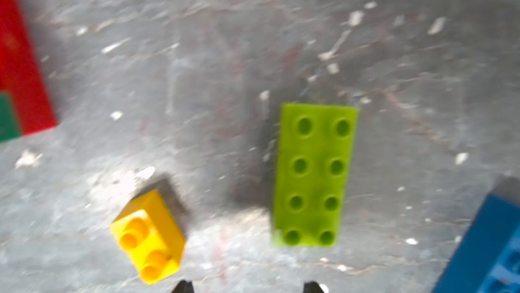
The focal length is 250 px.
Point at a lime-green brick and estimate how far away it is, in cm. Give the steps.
Pixel: (317, 129)
Edge pixels: (309, 245), (320, 105)
Size in the image = √((320 - 309)² + (245 - 105)²) = 140 px
Real size ≈ 6.0 cm
Distance = focal length × real size / size in the image = 250 × 6.0 / 140 = 10.7 cm
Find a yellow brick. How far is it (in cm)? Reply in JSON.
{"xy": [145, 230], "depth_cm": 10.4}
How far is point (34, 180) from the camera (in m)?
0.115
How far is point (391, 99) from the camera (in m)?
0.116
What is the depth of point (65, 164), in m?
0.114
